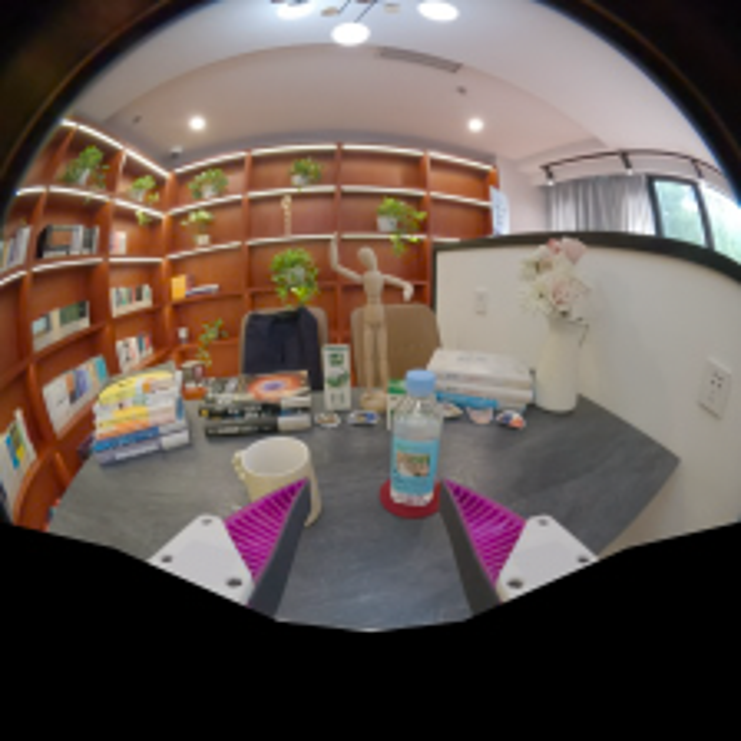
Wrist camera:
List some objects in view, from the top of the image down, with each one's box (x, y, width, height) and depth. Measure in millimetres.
1. green potted plant: [291, 159, 30, 30], 1953 mm
2. green potted plant: [189, 169, 39, 29], 1809 mm
3. green potted plant: [377, 195, 50, 60], 2211 mm
4. green potted plant: [182, 208, 33, 37], 1941 mm
5. wooden mannequin figure: [331, 235, 83, 179], 617 mm
6. green potted plant: [271, 248, 50, 56], 2213 mm
7. beige chair: [351, 304, 89, 80], 1226 mm
8. dark jacket: [241, 308, 83, 82], 1122 mm
9. white flower vase: [536, 318, 50, 96], 522 mm
10. green potted plant: [195, 318, 33, 49], 2344 mm
11. small white box: [321, 344, 30, 66], 562 mm
12. book: [427, 347, 106, 43], 593 mm
13. clear plastic water bottle: [390, 370, 53, 136], 293 mm
14. book: [205, 370, 106, 34], 585 mm
15. white mug: [232, 437, 89, 89], 331 mm

